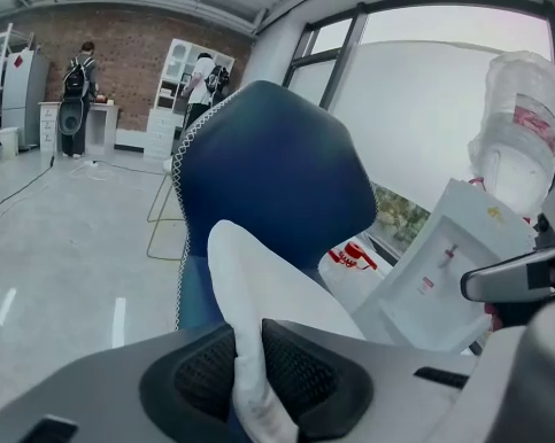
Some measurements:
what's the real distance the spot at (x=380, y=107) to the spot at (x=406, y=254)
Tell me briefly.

Just about 53.6 inches.

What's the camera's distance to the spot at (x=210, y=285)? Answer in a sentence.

The depth is 11.7 inches.

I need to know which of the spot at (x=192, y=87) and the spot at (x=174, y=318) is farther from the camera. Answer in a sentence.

The spot at (x=192, y=87) is deeper.

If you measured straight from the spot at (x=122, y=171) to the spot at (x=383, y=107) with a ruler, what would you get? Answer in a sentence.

It's about 105.0 inches.

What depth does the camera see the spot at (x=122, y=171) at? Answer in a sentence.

It's 60.2 inches away.

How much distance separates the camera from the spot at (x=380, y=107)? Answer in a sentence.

I'd estimate 47.8 inches.

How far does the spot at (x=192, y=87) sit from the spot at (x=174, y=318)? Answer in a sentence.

That's roughly 98.3 inches.

